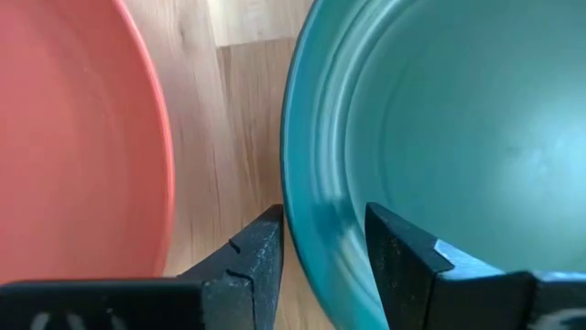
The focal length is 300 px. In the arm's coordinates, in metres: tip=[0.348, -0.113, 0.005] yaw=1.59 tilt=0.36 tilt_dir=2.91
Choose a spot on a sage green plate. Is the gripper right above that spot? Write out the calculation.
Sage green plate: pixel (434, 115)
Where the gripper would land: (327, 216)
Gap right in the image ≈ 0.045 m
Gap up in the image ≈ 0.039 m
Image right, in the arm's axes = (cos(yaw), sin(yaw)) = (cos(1.59), sin(1.59)) = (-0.019, 1.000)
Image up, in the arm's axes = (-sin(yaw), cos(yaw)) = (-1.000, -0.019)
Move = gap right × image right + gap up × image up = 0.045 × (-0.019, 1.000) + 0.039 × (-1.000, -0.019) = (-0.040, 0.044) m
Target = tip + move = (0.348, -0.113) + (-0.040, 0.044) = (0.308, -0.069) m
Distance to move = √((-0.040)² + 0.044²) = 0.059 m
Lined up (within 0.02 m)? 0.059 ≥ 0.02, so no
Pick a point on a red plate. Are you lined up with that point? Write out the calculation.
Red plate: pixel (86, 159)
Where the gripper would land: (327, 216)
Gap right in the image ≈ -0.085 m
Gap up in the image ≈ 0.021 m
Image right, in the arm's axes = (cos(yaw), sin(yaw)) = (cos(1.59), sin(1.59)) = (-0.019, 1.000)
Image up, in the arm's axes = (-sin(yaw), cos(yaw)) = (-1.000, -0.019)
Move = gap right × image right + gap up × image up = -0.085 × (-0.019, 1.000) + 0.021 × (-1.000, -0.019) = (-0.019, -0.085) m
Target = tip + move = (0.348, -0.113) + (-0.019, -0.085) = (0.329, -0.198) m
Distance to move = √((-0.019)² + (-0.085)²) = 0.087 m
Lined up (within 0.02 m)? 0.087 ≥ 0.02, so no
